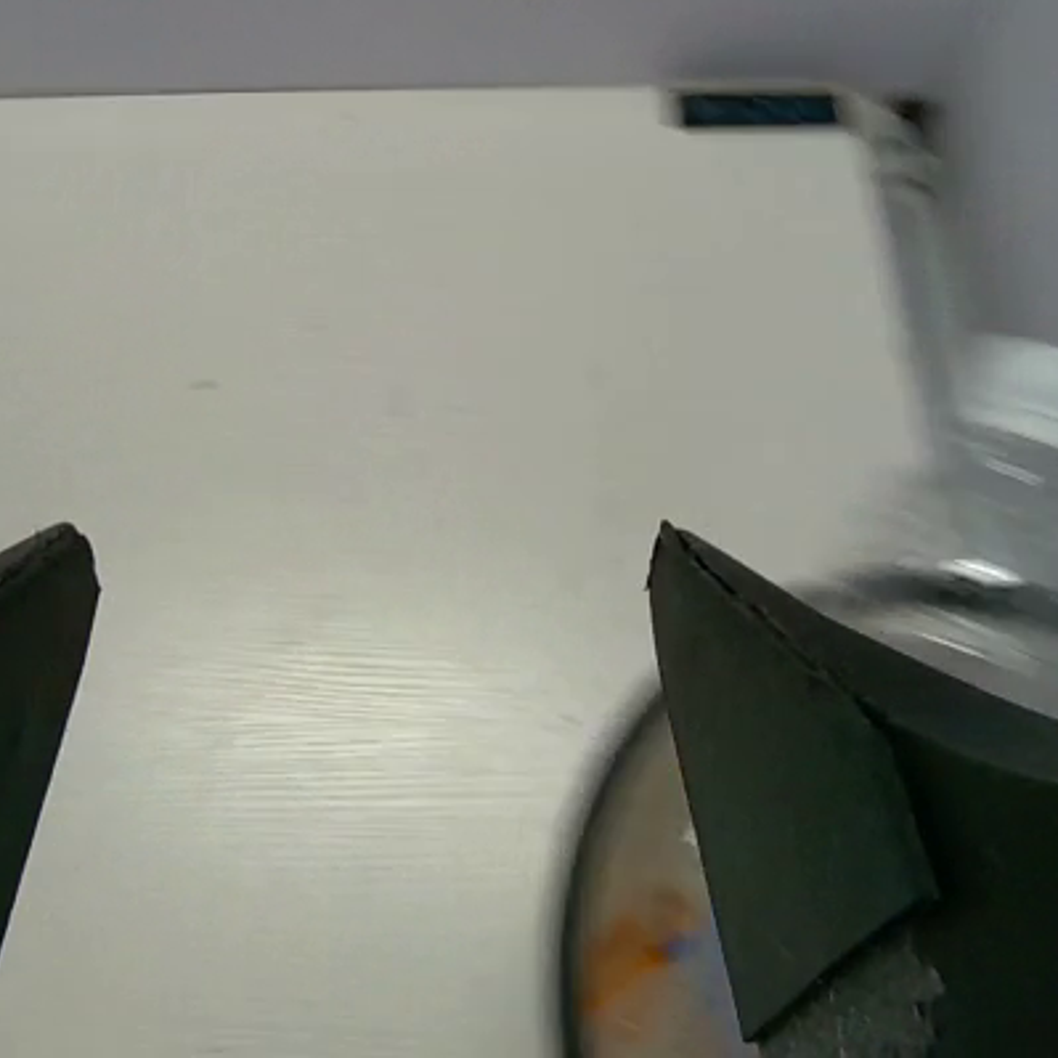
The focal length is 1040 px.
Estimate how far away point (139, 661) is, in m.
0.520
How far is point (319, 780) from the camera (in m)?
0.490
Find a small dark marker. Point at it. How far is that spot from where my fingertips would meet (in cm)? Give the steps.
Where the fingertips would meet: at (370, 553), depth: about 14.9 cm
Small dark marker: at (759, 112), depth: about 64.6 cm
Forward = object depth - fingertip depth = 64.6 - 14.9 = 49.7 cm
Right of the fingertips: about 22.2 cm
Down from the fingertips: about -21.9 cm
Straight-line distance = sqrt(forward^2 + right^2 + down^2) = sqrt(49.7^2 + 22.2^2 + (-21.9)^2) = 58.7 cm
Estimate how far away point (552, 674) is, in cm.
50.4
